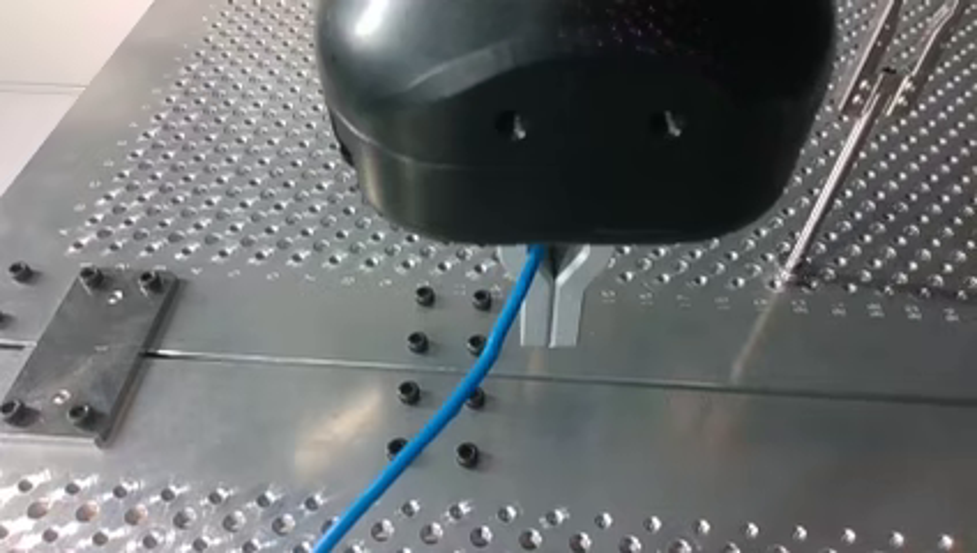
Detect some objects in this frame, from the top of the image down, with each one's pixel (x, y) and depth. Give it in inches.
metal rod: [885, 86]; 11.7 in
black bolt: [19, 270]; 14.5 in
black bolt: [93, 277]; 14.1 in
black bolt: [150, 282]; 14.1 in
black bolt: [425, 296]; 14.4 in
black bolt: [482, 300]; 14.2 in
black bolt: [418, 342]; 13.6 in
black bolt: [475, 344]; 13.6 in
black metal plate: [77, 381]; 12.7 in
black bolt: [409, 392]; 12.9 in
black bolt: [12, 411]; 12.0 in
black bolt: [81, 415]; 12.0 in
black bolt: [466, 452]; 12.1 in

